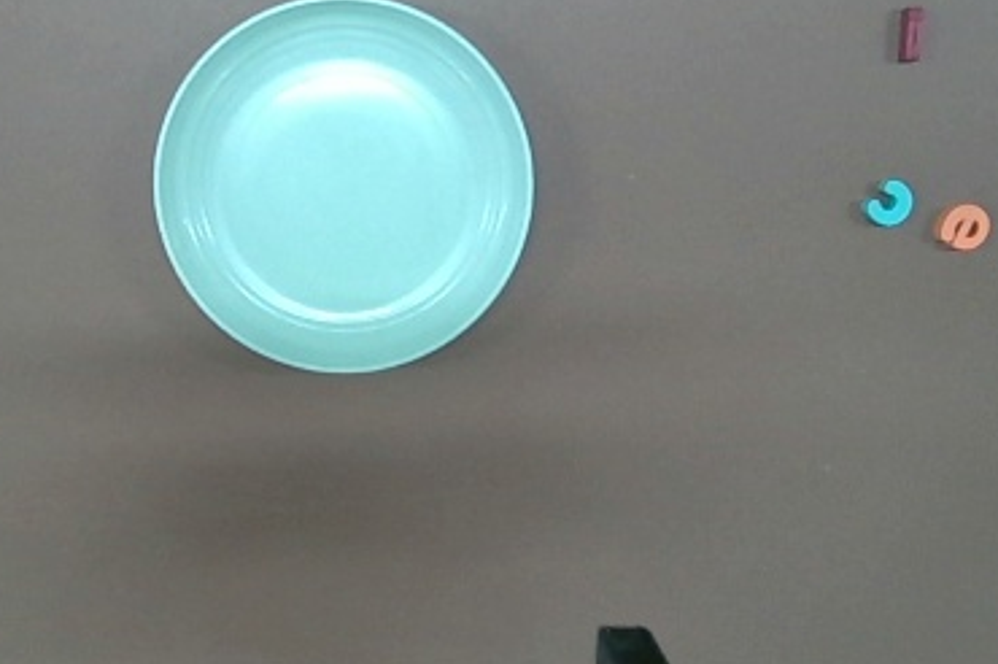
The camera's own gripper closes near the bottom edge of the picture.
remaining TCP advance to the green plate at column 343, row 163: 16.0 inches
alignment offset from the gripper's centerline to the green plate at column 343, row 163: right by 0.1 inches, up by 3.0 inches
